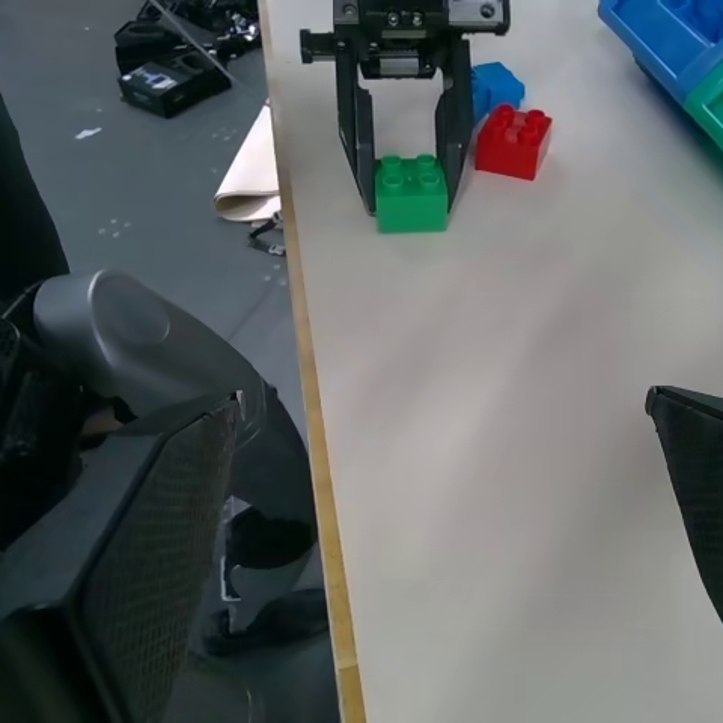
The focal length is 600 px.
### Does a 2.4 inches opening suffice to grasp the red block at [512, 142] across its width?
Yep.

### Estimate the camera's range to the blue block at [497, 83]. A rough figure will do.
Approx. 13 inches.

